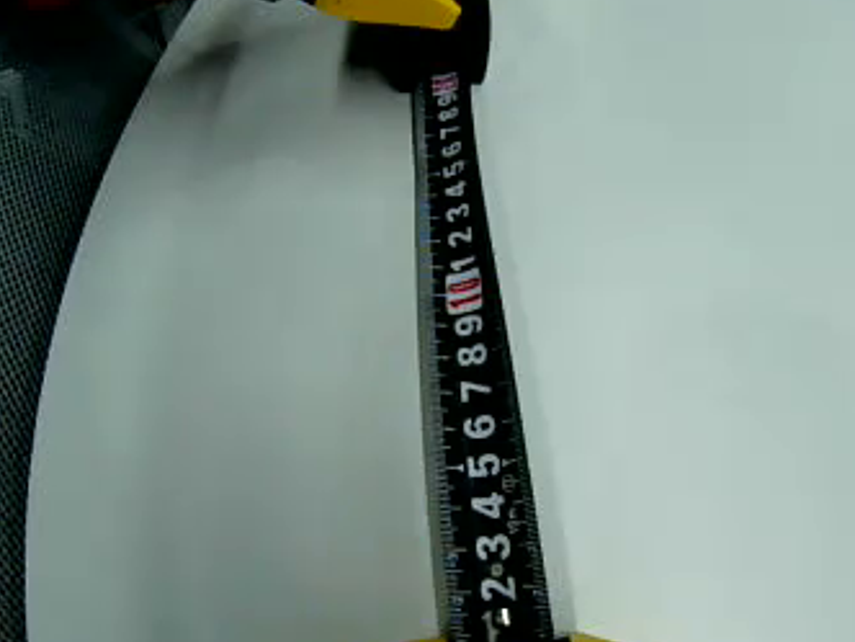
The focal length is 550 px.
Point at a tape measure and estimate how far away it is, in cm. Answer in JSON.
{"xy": [482, 509], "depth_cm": 11.8}
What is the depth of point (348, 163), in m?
0.178
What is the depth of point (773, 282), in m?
0.155
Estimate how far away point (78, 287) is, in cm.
16.7
